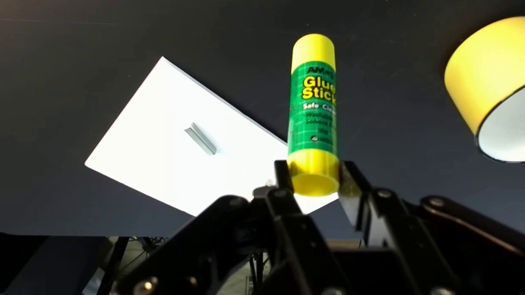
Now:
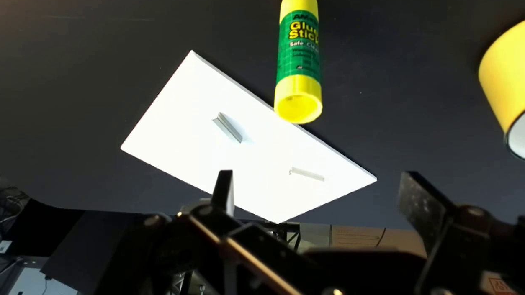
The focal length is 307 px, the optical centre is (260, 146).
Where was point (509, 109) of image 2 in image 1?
[477, 109]
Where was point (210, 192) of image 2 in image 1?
[183, 209]
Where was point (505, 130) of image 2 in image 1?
[474, 131]
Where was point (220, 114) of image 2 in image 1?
[192, 124]
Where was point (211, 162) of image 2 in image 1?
[183, 177]
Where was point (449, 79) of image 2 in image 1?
[417, 85]
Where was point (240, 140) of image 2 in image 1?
[214, 151]
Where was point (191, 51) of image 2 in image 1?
[162, 58]
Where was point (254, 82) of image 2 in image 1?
[228, 90]
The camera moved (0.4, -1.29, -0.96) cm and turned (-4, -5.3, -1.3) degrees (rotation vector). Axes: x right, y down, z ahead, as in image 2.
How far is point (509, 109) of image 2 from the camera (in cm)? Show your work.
Match in image 1: (477, 109)
Lens distortion: small
Corrected for the turn = (477, 109) rotated by (4, 5.3, 1.3) degrees = (527, 89)
Shift in y = 89 - 109 = -20 px
Pixels from centre = 89 - 146 = -57 px
Depth = (focal length * move down - pixels from centre * move ahead) / shift = (307 * (-1.29) - (-57) * (-0.96)) / (-20) = (-396.03 - 54.72) / (-20) = -450.75 / (-20) = 22.5 cm
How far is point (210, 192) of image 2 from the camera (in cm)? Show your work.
Match in image 1: (183, 209)
Lens distortion: small
Corrected for the turn = (183, 209) rotated by (4, 5.3, 1.3) degrees = (212, 185)
Shift in y = 185 - 192 = -7 px, too small to triangulate
Depth ~ 50.1 cm
